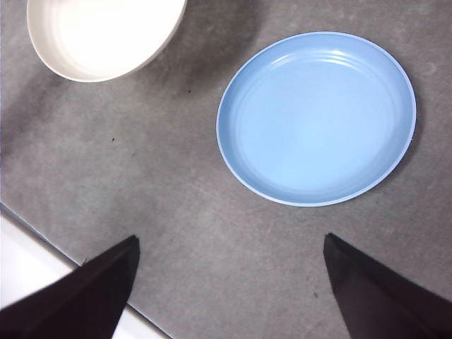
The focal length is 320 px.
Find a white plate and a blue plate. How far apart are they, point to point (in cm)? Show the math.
White plate: pixel (106, 35), depth ~ 38.1 cm
Blue plate: pixel (316, 119), depth ~ 35.0 cm
Gap in the image plane ~ 26.4 cm
Depth gap = 38.1 - 35.0 = 3.1 cm
Total distance = sqrt(gap in the image plane**2 + depth gap**2) = sqrt(26.4**2 + 3.1**2) = 26.6 cm
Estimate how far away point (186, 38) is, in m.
0.448
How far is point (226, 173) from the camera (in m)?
0.365
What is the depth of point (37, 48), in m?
0.362
